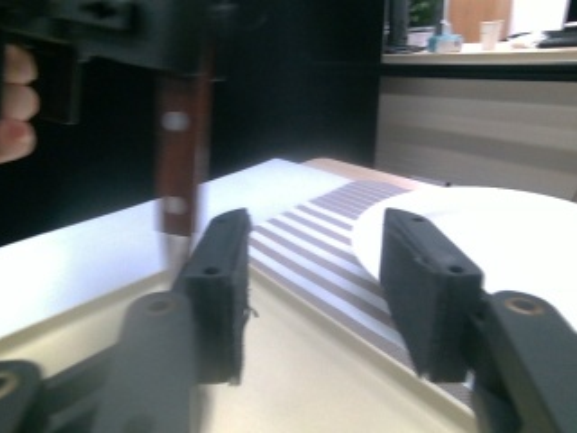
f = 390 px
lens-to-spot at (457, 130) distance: 148 centimetres.
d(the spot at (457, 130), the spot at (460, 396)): 143 centimetres.
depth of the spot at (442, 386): 23 centimetres.
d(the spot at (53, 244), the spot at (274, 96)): 71 centimetres.
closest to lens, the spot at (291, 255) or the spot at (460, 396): The spot at (460, 396).
